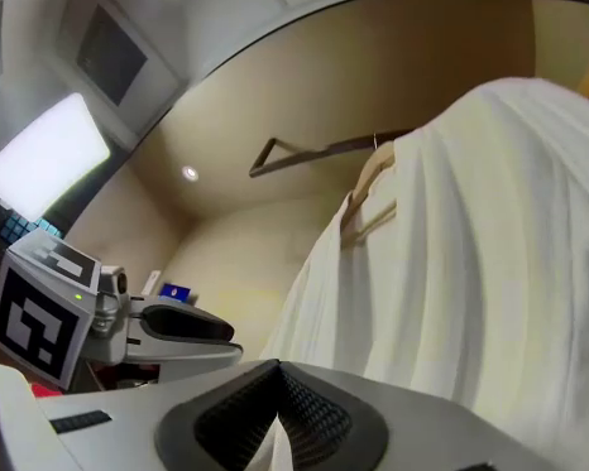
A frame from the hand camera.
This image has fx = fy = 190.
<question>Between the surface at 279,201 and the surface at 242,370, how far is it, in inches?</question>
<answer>33.2 inches.</answer>
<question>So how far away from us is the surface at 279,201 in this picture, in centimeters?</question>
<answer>89.4 centimeters.</answer>
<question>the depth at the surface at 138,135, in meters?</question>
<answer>0.887 meters.</answer>
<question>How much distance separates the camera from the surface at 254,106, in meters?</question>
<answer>0.571 meters.</answer>
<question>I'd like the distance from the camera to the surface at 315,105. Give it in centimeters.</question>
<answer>53.1 centimeters.</answer>
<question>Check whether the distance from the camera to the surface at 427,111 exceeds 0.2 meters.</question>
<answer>Yes.</answer>
